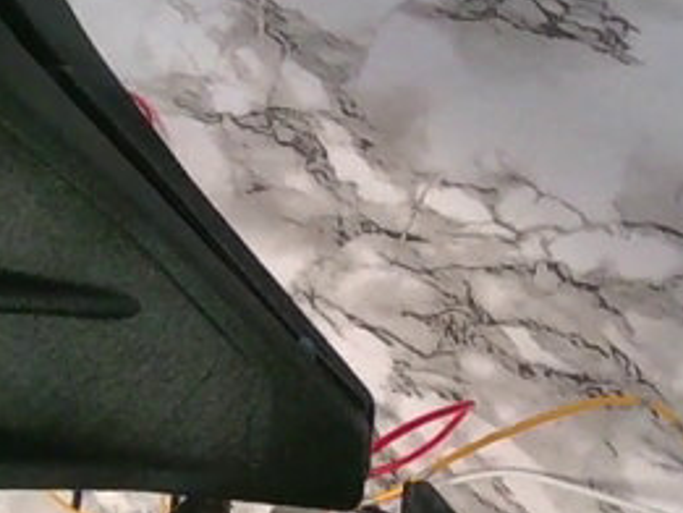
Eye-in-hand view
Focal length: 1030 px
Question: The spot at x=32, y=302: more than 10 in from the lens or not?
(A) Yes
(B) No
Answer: (B)

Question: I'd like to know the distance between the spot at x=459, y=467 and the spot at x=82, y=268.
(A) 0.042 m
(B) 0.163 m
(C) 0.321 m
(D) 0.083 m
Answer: (B)

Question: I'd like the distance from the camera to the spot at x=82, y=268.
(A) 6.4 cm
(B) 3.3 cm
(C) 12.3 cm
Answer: (C)

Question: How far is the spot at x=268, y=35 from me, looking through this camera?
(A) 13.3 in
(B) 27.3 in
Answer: (A)

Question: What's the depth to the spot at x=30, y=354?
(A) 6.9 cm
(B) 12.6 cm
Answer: (B)

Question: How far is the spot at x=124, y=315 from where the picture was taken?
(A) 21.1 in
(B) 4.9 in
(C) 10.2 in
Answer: (B)

